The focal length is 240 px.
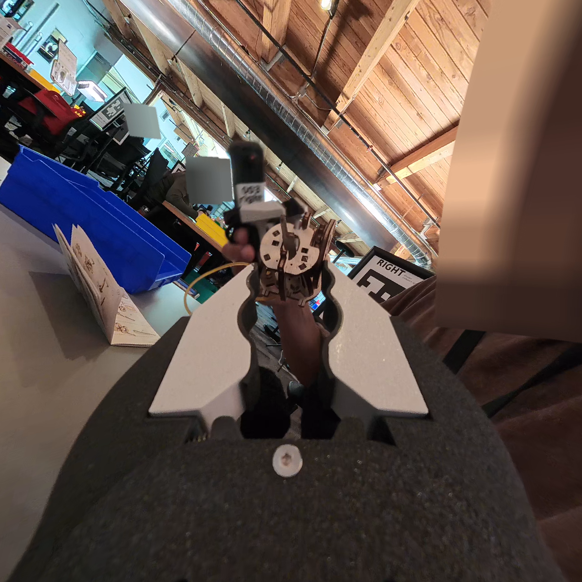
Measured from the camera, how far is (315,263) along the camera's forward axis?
0.448 ft

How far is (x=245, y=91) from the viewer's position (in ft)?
12.61

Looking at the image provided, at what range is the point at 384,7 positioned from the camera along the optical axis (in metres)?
2.33

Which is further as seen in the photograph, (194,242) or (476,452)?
(194,242)

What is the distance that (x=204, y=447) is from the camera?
52 mm

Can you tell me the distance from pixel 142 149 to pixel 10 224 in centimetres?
364.9

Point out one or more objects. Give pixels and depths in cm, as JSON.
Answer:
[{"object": "wooden model", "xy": [291, 261], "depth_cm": 13.7}]

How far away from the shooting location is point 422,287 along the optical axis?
40.0cm

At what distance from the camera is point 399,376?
0.236 feet

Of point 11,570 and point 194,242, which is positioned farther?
point 194,242

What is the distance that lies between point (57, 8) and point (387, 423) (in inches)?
296.88

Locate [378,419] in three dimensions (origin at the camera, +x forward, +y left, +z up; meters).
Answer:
(0.063, -0.022, -0.033)

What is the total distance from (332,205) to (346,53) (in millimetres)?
1980

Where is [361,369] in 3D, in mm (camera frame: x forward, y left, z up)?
(74, -21, -24)

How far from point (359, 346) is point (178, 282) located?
189.9cm

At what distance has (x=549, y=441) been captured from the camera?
183 mm

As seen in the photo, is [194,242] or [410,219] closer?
[194,242]

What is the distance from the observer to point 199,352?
7.9cm
